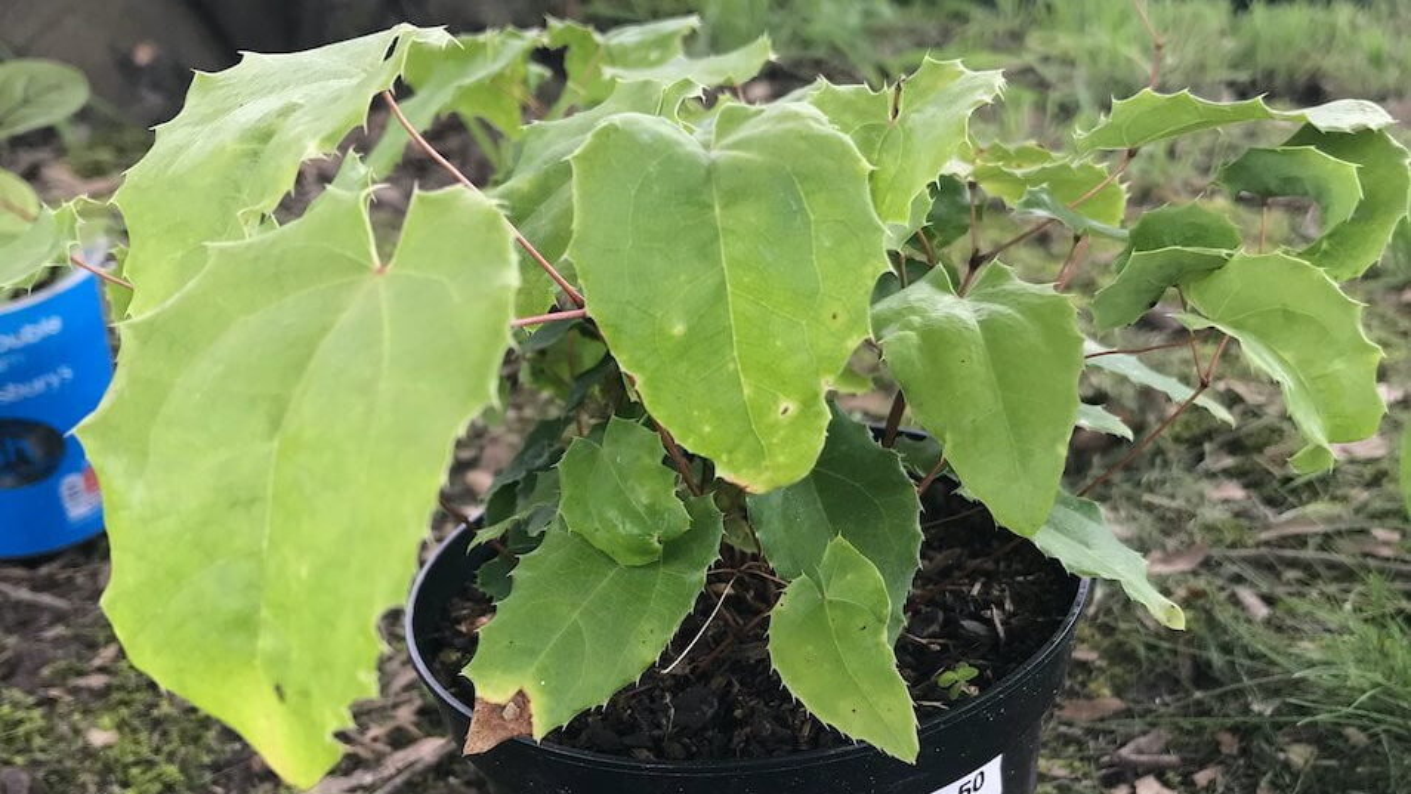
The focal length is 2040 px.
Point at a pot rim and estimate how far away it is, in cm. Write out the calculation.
Location: (746, 762)
Edge pixels: (426, 685), (1047, 661)
Size in pixels = sqrt((1047 - 426)^2 + (685 - 661)^2) = 621 px
True size: about 15.4 cm
Distance = focal length * true size / size in pixels = 2040 * 15.4 / 621 = 50.6 cm
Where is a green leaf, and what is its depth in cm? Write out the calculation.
Location: (292, 459)
Edge pixels: (198, 703), (416, 197)
Size in pixels = sqrt((416 - 198)^2 + (703 - 197)^2) = 551 px
True size: about 11.0 cm
Distance = focal length * true size / size in pixels = 2040 * 11.0 / 551 = 40.7 cm
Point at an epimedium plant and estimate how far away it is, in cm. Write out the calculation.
Location: (660, 360)
Edge pixels: (80, 432), (1374, 256)
Size in pixels = sqrt((1374 - 80)^2 + (432 - 256)^2) = 1306 px
True size: about 30.0 cm
Distance = focal length * true size / size in pixels = 2040 * 30.0 / 1306 = 46.9 cm
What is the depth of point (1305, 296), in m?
0.485
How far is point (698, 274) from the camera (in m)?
0.435
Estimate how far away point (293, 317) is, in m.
0.420
